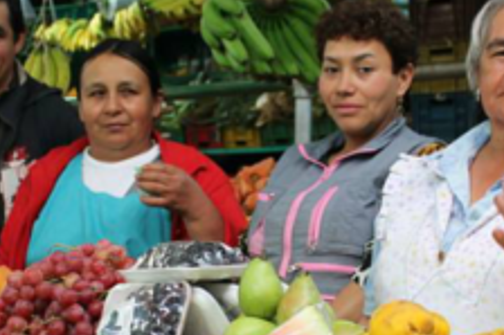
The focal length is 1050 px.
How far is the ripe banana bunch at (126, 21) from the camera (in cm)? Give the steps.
Edges: (135, 0), (135, 40)
Actual size ≈ 30.4 cm
Size in pixels = 40 - 0 = 40 px
Depth = focal length · actual size / size in pixels = 1050 · 30.4 / 40 = 798.0 cm
